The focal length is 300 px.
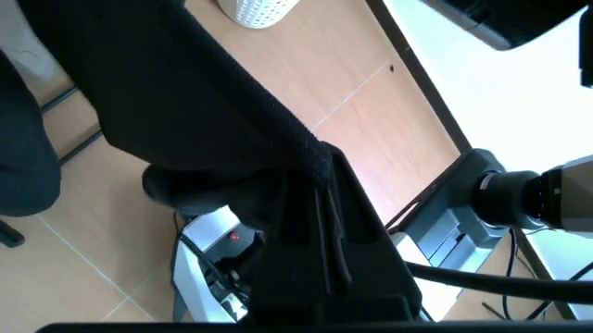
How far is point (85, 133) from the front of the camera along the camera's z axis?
1065 mm

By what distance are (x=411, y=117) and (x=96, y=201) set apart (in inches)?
58.38

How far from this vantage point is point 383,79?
1.543 m

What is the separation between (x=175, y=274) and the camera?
2.921 feet

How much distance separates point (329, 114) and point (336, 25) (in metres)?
0.442

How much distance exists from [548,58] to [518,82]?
144 mm

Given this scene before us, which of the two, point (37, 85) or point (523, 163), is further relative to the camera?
point (523, 163)

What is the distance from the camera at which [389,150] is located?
1.534 meters

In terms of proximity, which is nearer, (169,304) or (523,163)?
(169,304)

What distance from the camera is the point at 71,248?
1.038 meters

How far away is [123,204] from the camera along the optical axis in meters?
1.102

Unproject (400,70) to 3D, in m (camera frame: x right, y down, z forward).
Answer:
(0.564, -0.511, 1.586)

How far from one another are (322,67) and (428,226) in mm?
1126

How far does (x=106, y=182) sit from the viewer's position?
108.7cm

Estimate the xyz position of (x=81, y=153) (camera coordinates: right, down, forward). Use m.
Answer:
(-0.755, -0.051, 1.061)

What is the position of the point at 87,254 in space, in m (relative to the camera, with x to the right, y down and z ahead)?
(-0.727, 0.309, 1.053)

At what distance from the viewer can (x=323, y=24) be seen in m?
1.431

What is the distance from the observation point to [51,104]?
1.021m

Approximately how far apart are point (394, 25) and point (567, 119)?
85.0 cm

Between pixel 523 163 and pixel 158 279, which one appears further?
pixel 523 163

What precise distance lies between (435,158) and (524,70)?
57.8cm
